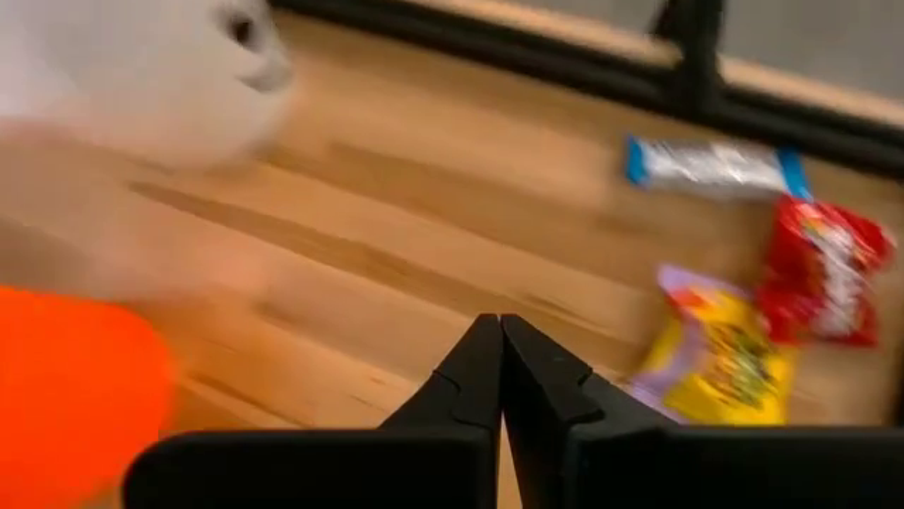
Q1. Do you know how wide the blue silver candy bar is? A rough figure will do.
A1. 28 mm

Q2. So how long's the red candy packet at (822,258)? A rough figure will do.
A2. 65 mm

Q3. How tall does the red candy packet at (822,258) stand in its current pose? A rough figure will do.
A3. 21 mm

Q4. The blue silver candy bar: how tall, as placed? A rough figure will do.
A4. 18 mm

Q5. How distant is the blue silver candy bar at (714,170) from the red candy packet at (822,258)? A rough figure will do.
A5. 64 mm

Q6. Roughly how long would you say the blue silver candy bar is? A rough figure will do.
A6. 90 mm

